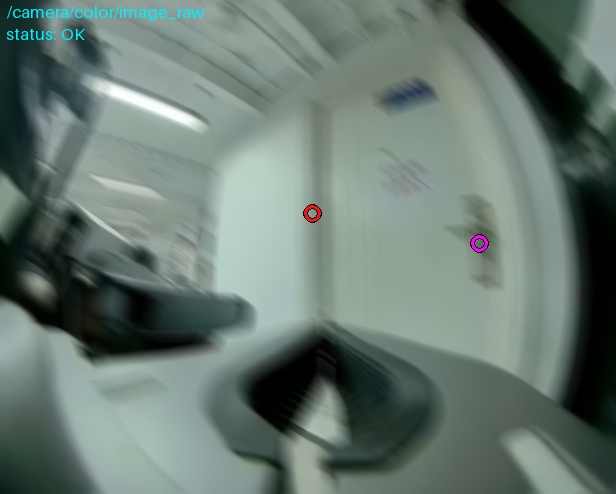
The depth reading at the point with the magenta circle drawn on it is 52.8 cm.
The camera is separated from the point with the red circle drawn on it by 106.8 cm.
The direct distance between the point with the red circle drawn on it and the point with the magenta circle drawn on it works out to 83.4 cm.
